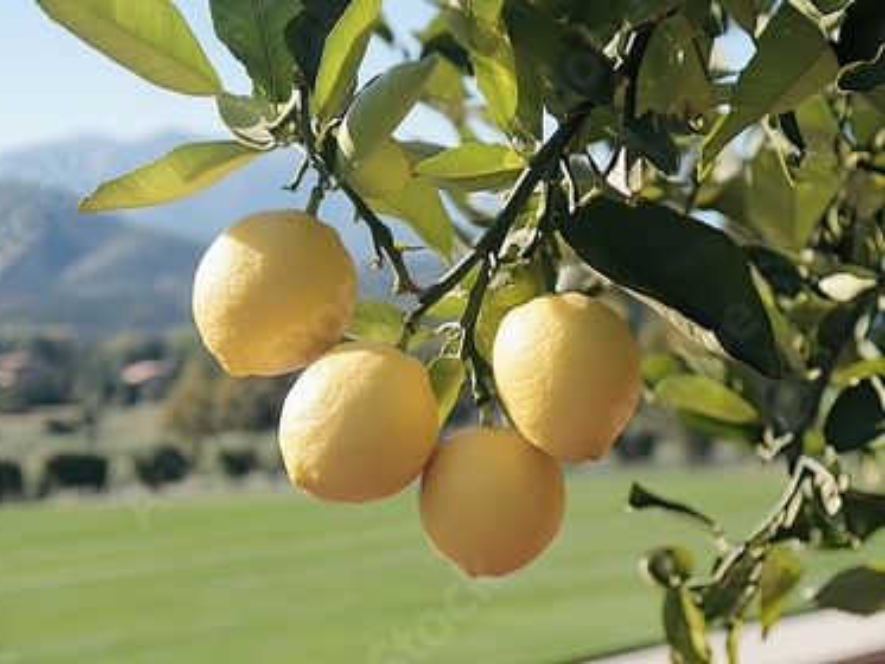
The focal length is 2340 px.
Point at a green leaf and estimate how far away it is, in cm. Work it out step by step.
Pixel: (679, 273)
Endpoints: (582, 207), (781, 359)
Apparent size = √((781 - 582)² + (359 - 207)²) = 250 px
Physical size ≈ 10.7 cm
Depth = focal length · physical size / apparent size = 2340 · 10.7 / 250 = 100.2 cm
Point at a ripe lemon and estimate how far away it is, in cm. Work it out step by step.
Pixel: (568, 373)
Endpoints: (544, 295), (591, 458)
Apparent size = √((591 - 544)² + (458 - 295)²) = 170 px
Physical size ≈ 7.3 cm
Depth = focal length · physical size / apparent size = 2340 · 7.3 / 170 = 100.5 cm
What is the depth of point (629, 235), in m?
1.006
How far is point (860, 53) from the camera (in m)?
1.013
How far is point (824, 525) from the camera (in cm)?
107.4
